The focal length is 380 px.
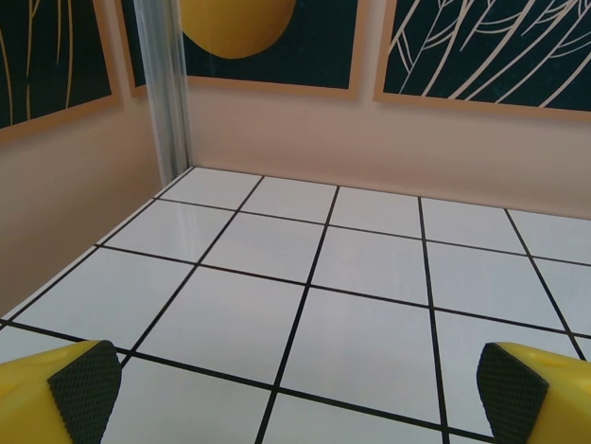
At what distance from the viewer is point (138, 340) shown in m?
0.256

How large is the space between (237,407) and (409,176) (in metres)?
0.369

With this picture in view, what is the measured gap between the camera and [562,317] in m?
0.291

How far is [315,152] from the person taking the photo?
0.504 metres

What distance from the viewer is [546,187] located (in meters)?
0.454

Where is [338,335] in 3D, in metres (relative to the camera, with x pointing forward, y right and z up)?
(0.267, 0.030, -0.081)

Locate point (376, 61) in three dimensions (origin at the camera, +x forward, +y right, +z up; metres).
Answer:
(0.433, 0.094, 0.187)

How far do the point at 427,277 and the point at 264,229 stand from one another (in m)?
0.164

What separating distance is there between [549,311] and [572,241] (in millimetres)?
134

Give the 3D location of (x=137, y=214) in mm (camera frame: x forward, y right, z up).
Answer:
(402, -171, 8)

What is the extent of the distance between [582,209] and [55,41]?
59.6 centimetres

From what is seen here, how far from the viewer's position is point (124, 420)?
0.678 ft

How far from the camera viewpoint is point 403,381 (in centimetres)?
23.7

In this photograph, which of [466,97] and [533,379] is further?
[466,97]

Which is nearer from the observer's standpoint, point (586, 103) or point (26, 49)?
point (26, 49)

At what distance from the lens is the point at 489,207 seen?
44.4cm

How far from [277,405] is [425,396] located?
0.296 feet

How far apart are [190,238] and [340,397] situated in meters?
0.213

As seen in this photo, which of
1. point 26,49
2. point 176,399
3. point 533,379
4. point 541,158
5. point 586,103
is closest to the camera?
point 533,379

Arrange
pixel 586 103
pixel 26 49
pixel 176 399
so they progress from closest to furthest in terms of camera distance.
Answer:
pixel 176 399, pixel 26 49, pixel 586 103

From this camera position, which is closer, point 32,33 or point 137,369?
point 137,369

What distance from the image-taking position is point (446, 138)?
0.457 metres

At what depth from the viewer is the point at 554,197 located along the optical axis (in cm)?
45.6
